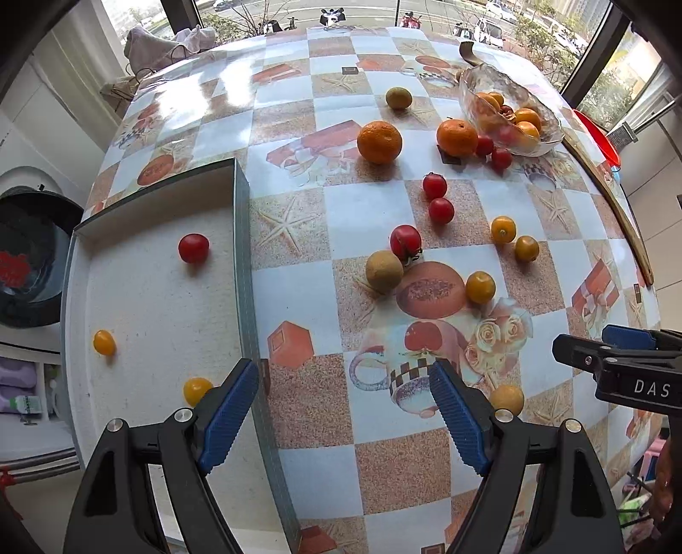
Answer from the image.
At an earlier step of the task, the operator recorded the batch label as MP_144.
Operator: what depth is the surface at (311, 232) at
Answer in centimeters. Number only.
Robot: 19.2
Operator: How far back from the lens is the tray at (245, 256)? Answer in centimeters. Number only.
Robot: 17.0
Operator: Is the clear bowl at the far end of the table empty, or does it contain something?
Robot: The clear bowl contains several pieces of fruit.
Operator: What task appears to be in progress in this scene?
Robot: Small fruits on the table appear to be being sorted or moved between the tabletop and a tray.
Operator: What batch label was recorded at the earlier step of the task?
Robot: MP_144
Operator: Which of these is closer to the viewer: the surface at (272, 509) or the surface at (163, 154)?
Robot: surface at (272, 509)
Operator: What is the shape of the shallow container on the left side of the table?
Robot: The shallow container is rectangular.
